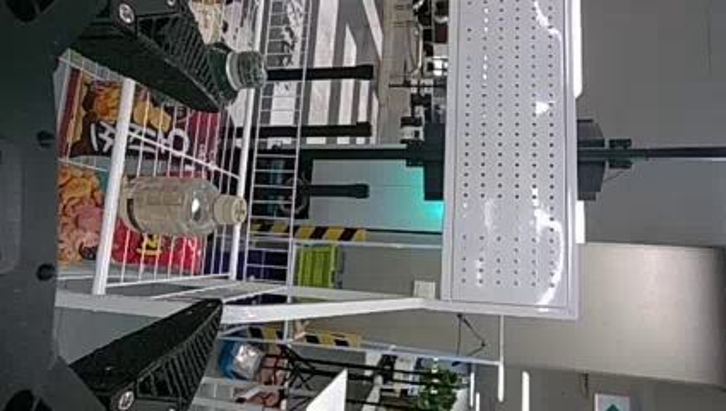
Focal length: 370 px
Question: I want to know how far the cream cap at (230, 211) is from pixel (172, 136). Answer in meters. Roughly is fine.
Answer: ~0.3 m.

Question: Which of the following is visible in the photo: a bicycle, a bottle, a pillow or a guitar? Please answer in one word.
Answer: Bottle

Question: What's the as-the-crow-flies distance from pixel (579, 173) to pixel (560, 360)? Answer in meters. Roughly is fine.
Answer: ~1.1 m.

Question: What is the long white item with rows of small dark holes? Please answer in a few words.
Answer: A perforated panel

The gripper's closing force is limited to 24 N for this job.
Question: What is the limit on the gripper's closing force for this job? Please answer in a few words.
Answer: 24 N

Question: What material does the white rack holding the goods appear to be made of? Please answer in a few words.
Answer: Coated metal wire

